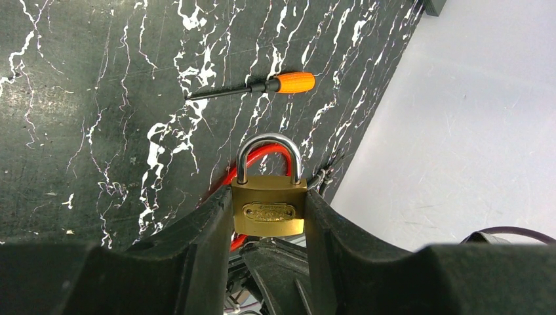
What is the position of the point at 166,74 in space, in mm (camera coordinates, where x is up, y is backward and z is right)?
(79, -261, -99)

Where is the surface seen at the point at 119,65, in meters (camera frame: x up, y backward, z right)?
(0.077, -0.229, -0.125)

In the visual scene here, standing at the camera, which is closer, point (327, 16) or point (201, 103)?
point (201, 103)

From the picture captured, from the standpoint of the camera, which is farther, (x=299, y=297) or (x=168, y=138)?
(x=168, y=138)

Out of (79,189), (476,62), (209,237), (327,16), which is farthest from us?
(476,62)

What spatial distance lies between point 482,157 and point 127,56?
0.651 metres

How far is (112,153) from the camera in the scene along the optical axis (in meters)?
0.260

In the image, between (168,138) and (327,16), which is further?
(327,16)

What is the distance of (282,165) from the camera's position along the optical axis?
0.483m

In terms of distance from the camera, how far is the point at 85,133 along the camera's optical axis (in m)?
0.235

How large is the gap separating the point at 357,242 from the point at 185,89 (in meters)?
0.251

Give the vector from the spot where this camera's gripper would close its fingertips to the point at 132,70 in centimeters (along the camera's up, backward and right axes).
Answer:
(9.3, -8.9, -11.7)

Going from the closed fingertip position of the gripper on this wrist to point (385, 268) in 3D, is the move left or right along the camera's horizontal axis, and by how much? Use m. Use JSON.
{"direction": "right", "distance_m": 0.020}

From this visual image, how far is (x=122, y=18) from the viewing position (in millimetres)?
215

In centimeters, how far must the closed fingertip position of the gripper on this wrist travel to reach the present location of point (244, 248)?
4.6

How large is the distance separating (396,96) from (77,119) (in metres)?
0.643

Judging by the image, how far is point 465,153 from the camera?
589mm

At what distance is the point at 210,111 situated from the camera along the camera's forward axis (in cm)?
31.8

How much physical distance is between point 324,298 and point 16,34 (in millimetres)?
235

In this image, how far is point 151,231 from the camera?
340 mm

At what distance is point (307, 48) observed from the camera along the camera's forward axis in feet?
1.277

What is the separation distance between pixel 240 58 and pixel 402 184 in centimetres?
51.5

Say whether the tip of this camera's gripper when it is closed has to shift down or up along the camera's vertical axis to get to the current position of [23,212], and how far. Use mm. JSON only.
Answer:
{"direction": "down", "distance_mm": 25}

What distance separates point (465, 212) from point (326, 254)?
0.648m

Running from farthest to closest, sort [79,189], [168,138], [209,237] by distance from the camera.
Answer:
1. [168,138]
2. [79,189]
3. [209,237]

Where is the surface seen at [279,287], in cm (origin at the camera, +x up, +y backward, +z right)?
(-7.9, -17.6, 0.4)

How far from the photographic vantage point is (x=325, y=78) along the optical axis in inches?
17.93
